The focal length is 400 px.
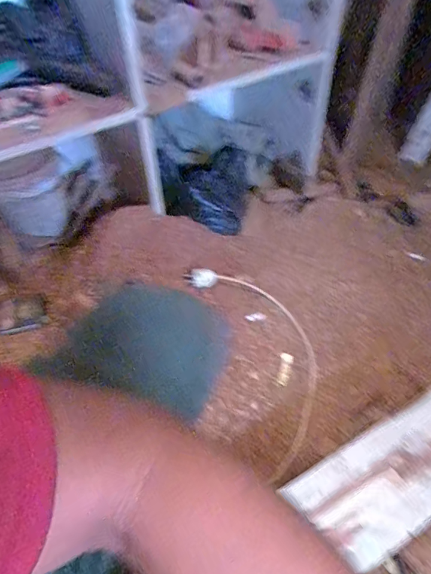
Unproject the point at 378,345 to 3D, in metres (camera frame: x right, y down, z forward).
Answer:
(0.318, 0.114, 0.771)

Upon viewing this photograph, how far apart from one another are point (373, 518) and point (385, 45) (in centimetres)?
122.2

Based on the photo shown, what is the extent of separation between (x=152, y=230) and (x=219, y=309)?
0.719 ft

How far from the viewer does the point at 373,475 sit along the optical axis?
55.6 centimetres

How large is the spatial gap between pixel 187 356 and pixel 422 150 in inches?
40.81

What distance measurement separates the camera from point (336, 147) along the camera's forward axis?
1.223 meters

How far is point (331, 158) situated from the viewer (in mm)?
1189

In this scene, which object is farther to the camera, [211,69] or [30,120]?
[211,69]

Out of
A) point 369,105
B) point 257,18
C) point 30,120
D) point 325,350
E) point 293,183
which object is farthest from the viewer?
point 369,105

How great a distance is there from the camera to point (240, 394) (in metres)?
0.706

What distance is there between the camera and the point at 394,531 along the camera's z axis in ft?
1.688

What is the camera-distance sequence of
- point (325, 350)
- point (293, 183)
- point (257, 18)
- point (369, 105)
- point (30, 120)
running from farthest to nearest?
point (369, 105)
point (293, 183)
point (257, 18)
point (325, 350)
point (30, 120)

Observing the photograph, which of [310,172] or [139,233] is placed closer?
[139,233]

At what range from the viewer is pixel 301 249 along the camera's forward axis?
37.60 inches

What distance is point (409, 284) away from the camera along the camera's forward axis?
0.898 meters

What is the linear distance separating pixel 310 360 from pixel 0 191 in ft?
2.555

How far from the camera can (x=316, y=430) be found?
0.667 metres

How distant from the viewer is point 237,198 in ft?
3.188

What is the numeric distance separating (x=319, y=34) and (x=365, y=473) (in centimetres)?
89.3

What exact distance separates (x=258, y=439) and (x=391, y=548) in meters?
0.231

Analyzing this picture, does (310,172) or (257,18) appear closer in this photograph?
(257,18)

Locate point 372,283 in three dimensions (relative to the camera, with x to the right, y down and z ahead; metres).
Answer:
(0.357, -0.009, 0.902)

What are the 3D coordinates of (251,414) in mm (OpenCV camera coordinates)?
(63, 221, 685)
